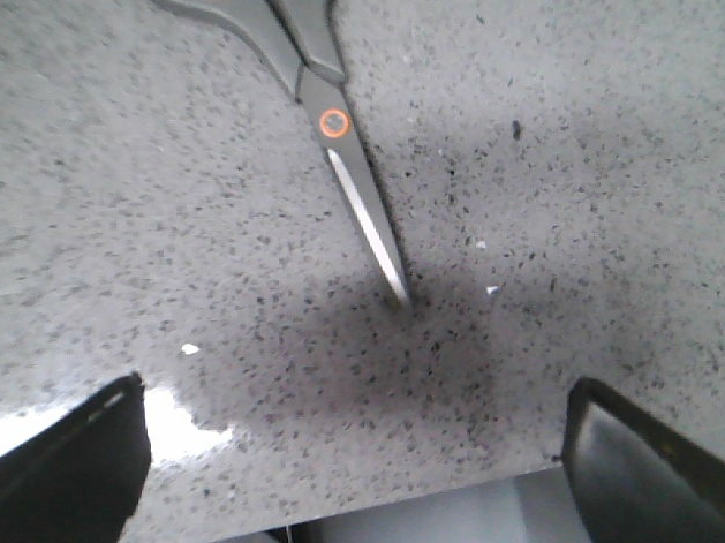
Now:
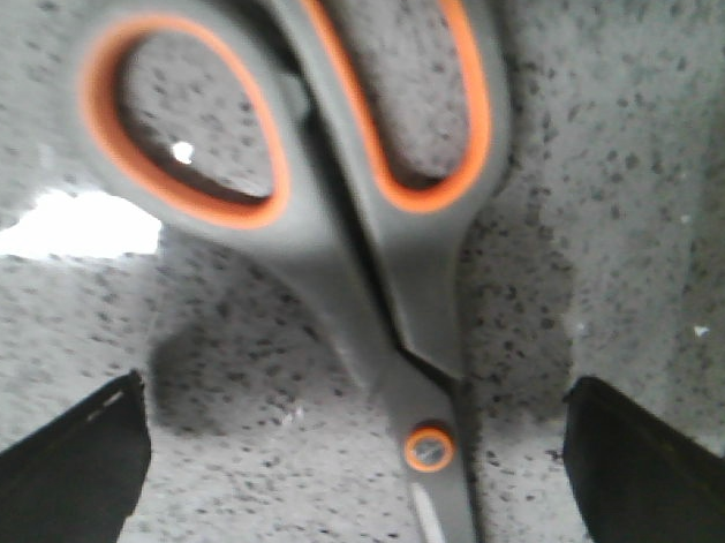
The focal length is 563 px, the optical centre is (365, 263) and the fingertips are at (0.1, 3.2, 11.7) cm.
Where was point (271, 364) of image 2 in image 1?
[234, 99]
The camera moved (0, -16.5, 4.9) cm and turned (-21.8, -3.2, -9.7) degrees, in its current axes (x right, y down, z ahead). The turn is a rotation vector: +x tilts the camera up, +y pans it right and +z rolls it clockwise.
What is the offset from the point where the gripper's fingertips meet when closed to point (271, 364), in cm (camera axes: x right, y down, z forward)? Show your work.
Match in image 1: (234, 99)
Lens distortion: small
With the camera's turn undone = (234, 99) rotated by (21.8, 3.2, 9.7) degrees = (298, -196)
Shift in y = -196 - 364 = -560 px
Pixels from centre = -196 - 263 = -459 px
Depth = (focal length * move down - pixels from centre * move ahead) / shift = (563 * (-16.5) - (-459) * 4.9) / (-560) = (-9289.5 - (-2249.1)) / (-560) = -7040.4 / (-560) = 12.6 cm
Right of the camera = (x - centre x) * depth / focal length = (271 - 365) * 12.6 / 563 = -2.1 cm
Down from the camera = (y - centre y) * depth / focal length = (364 - 263) * 12.6 / 563 = 2.3 cm
From the fingertips = (right, down, depth) - fingertips = (-2.1, 2.3, 12.6) - (0.1, 3.2, 11.7) = (-2.2, -0.9, 0.9) cm
Between the fingers? maybe
